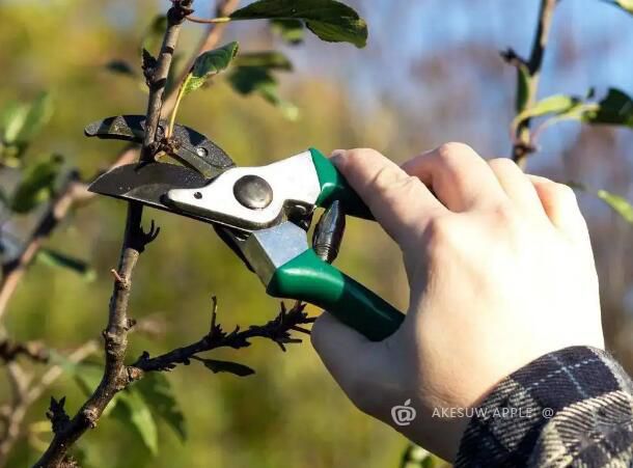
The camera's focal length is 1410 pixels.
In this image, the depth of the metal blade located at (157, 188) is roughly 60.9 centimeters.
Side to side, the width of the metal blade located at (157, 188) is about 2.0 centimeters.
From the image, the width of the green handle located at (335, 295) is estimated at 1.7 centimeters.
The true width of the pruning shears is 5.7 centimeters.
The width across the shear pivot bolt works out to 1.9 centimeters.
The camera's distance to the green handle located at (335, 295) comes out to 62.4 centimeters.
